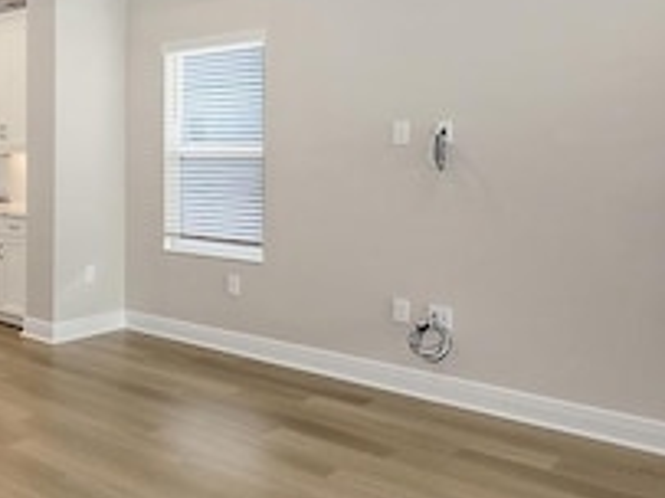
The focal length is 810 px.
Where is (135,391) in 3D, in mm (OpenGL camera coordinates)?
(-1068, -745, -4218)

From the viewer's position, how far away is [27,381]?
167 inches

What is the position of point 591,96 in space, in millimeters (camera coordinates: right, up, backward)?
(1061, 687, -3837)

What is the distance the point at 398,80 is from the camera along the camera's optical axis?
432 centimetres

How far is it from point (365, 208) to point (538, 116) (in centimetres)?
101

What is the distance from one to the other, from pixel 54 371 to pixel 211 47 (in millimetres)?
2236

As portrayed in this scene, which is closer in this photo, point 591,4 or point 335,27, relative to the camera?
point 591,4

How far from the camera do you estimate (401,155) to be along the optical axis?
4.35 meters

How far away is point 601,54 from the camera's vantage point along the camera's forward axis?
3.80 meters

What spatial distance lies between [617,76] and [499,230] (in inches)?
33.4

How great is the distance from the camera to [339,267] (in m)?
4.63

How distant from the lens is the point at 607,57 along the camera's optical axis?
3.79 metres

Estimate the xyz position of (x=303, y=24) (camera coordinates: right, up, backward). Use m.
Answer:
(-0.21, 1.29, -4.60)

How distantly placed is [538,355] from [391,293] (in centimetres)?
77

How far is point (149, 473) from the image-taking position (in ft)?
10.5

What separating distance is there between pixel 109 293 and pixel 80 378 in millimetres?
1219

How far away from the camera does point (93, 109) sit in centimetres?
523

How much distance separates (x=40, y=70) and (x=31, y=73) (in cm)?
11

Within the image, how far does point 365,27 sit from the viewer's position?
4.38 metres
